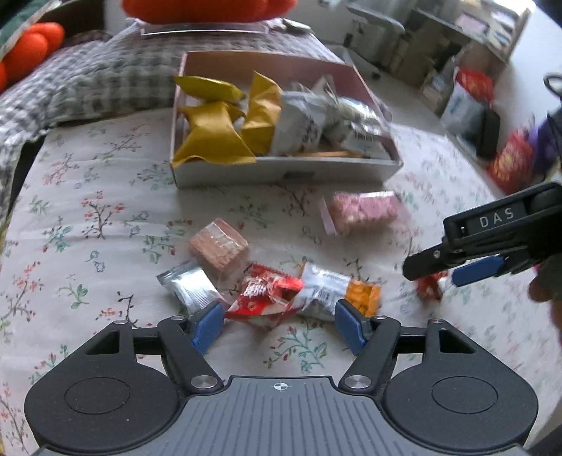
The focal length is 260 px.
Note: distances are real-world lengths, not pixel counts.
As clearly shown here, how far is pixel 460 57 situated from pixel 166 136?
6.188ft

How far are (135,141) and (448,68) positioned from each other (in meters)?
1.95

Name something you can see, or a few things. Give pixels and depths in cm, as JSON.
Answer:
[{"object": "floral tablecloth", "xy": [105, 196], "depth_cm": 22.2}, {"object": "red-and-white snack packet", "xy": [266, 294], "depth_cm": 17.5}]

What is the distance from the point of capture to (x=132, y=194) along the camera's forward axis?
23.1 cm

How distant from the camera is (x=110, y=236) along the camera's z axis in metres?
0.20

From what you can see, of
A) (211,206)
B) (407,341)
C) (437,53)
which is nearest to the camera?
(407,341)

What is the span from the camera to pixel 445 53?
1.20 metres

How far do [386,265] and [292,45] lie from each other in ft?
1.36

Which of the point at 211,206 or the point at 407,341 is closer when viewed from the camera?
the point at 407,341

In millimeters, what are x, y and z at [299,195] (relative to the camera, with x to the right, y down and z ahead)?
(18, -50, 276)

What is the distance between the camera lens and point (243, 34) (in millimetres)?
379

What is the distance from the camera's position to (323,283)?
21.4 centimetres

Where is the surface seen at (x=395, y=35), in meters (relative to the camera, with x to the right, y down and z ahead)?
(0.948, -1.734, 1.536)

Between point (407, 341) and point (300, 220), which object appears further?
point (300, 220)

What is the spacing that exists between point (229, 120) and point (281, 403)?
23.4cm

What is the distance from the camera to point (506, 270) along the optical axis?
17.1cm

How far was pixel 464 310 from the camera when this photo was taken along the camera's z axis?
0.767ft

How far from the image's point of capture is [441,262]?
146 mm
